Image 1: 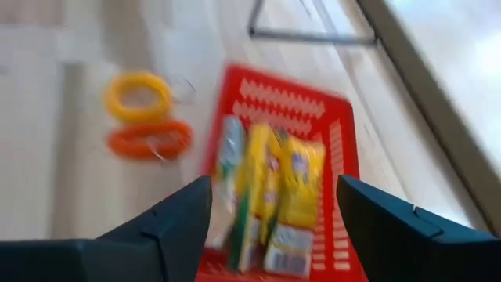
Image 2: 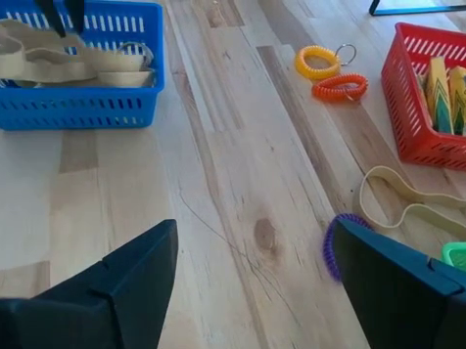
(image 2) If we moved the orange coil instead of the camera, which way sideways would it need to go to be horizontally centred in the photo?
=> Left
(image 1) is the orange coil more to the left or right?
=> Left
